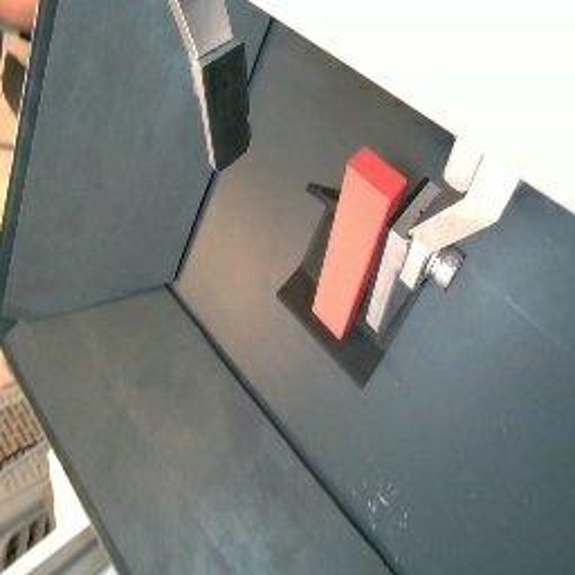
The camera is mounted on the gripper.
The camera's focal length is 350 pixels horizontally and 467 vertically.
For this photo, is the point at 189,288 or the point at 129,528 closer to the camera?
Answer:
The point at 129,528
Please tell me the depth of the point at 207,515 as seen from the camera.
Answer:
Approx. 0.406 m
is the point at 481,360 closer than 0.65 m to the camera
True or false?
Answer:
True
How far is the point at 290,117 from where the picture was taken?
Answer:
Approx. 0.404 m
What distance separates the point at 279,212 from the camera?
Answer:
Approx. 0.423 m
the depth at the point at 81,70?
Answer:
Approx. 0.390 m
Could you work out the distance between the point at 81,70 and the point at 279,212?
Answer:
Approx. 0.252 m
